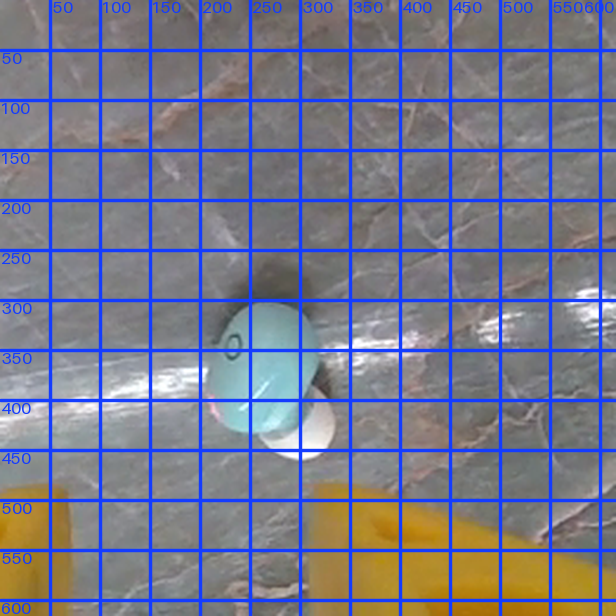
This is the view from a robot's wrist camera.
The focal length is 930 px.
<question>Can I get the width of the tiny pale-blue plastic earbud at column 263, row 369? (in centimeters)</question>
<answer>1.6 cm.</answer>
